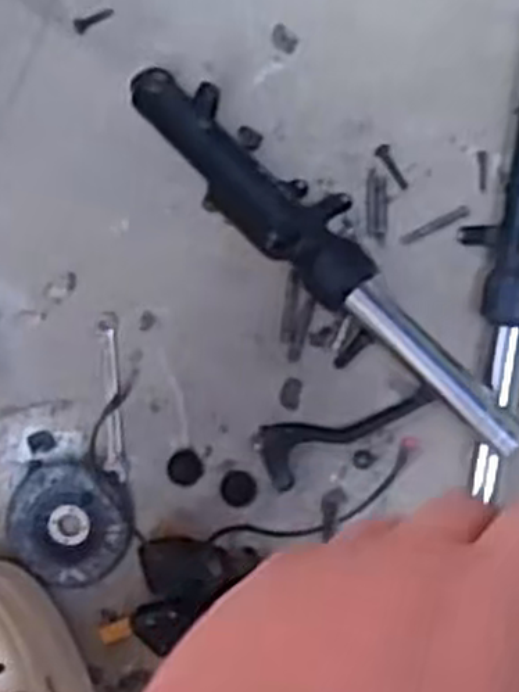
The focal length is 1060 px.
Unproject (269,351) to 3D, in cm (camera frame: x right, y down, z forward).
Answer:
(0.8, 0.4, 73.8)

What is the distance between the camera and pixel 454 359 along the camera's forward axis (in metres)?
0.687

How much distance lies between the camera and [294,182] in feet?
2.414

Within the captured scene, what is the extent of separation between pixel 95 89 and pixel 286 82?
136 mm

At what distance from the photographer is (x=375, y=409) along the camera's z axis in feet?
2.359

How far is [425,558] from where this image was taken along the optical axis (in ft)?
0.781

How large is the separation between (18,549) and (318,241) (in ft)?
0.991

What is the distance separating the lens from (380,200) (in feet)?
2.409

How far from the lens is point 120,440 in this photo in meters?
0.748

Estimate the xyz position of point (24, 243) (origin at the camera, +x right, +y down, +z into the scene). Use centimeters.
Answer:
(-16.8, -7.3, 78.9)

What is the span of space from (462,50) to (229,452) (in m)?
0.320

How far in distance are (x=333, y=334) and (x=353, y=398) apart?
46 mm

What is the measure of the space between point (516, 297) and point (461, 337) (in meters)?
0.053

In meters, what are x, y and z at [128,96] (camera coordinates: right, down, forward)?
(-0.091, -0.174, 0.771)

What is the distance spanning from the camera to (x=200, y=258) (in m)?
0.751

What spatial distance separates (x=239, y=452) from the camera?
73.7 cm

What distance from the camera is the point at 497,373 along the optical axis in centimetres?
67.9

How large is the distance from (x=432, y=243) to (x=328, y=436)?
15.0cm
